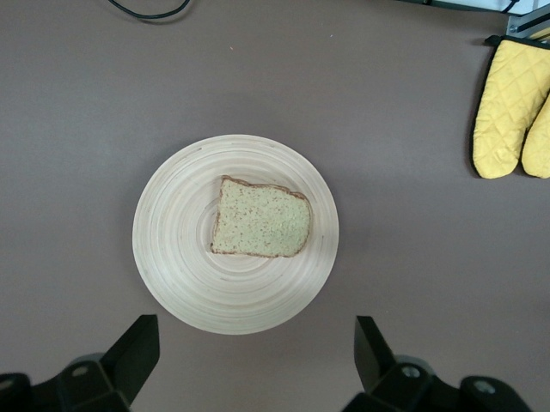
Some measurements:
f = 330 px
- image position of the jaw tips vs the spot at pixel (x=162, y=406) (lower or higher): higher
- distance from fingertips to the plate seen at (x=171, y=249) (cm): 36.3
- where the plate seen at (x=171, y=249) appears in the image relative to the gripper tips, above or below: above
